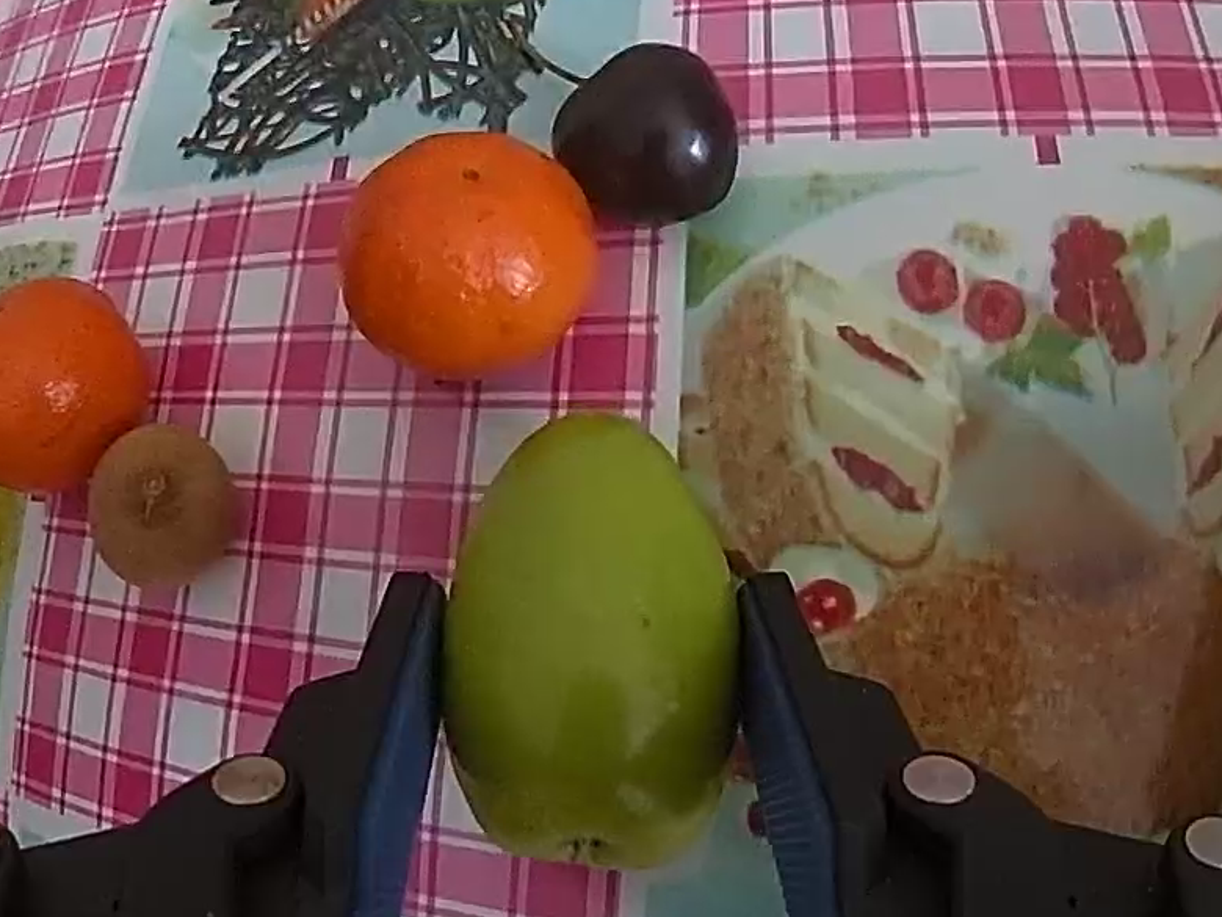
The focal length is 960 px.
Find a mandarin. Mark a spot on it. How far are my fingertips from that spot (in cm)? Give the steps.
Where the fingertips would meet: pixel (588, 619), depth ≈ 12.9 cm
Mandarin: pixel (467, 235), depth ≈ 12.3 cm
Ahead = object depth − fingertip depth = 12.3 − 12.9 = -0.6 cm
Right of the fingertips ≈ -1.6 cm
Down from the fingertips ≈ -5.2 cm
Total distance = √(ahead² + right² + down²) = √((-0.6)² + (-1.6)² + (-5.2)²) = 5.5 cm
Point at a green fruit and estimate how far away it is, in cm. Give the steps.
Location: (588, 618)
Edge pixels: (444, 637), (737, 643)
Apparent span = √((737 − 444)² + (643 − 637)²) = 293 px
Actual span ≈ 3.3 cm
Distance from the camera = focal length × actual span ÷ apparent span = 960 × 3.3 ÷ 293 = 10.8 cm
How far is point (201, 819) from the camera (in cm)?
7.0
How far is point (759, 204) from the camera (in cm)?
14.3
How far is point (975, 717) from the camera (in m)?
0.112
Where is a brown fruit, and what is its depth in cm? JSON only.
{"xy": [162, 497], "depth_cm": 13.5}
